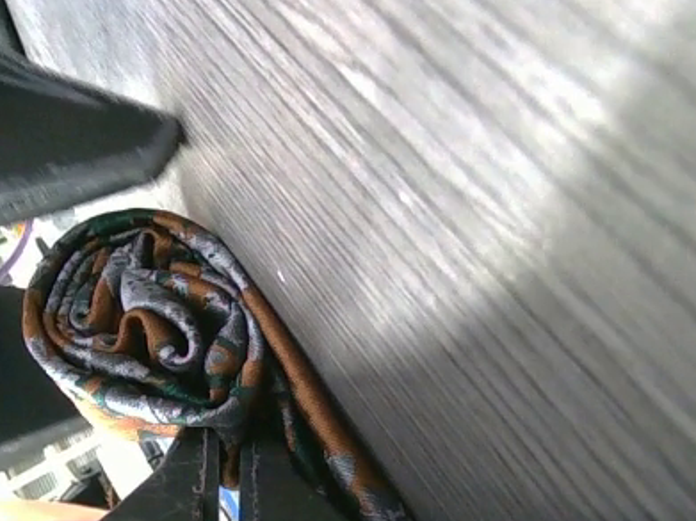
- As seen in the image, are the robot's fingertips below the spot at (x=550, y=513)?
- no
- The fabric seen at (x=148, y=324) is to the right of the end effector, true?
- no
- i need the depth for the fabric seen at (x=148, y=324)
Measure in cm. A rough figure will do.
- approximately 13 centimetres
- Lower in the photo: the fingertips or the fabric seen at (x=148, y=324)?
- the fingertips
